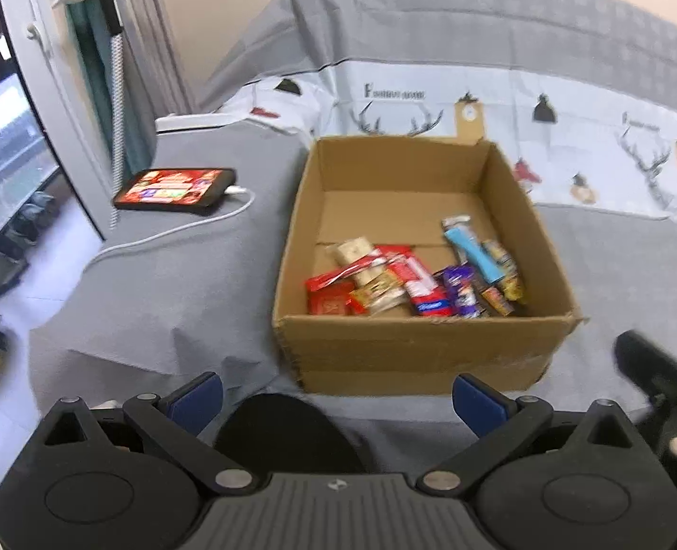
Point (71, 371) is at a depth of twenty-six centimetres.
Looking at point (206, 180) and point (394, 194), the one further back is point (394, 194).
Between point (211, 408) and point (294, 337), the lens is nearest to point (211, 408).
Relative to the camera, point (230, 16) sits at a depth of seventy-eight centimetres.
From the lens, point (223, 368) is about thirty-three centimetres away.
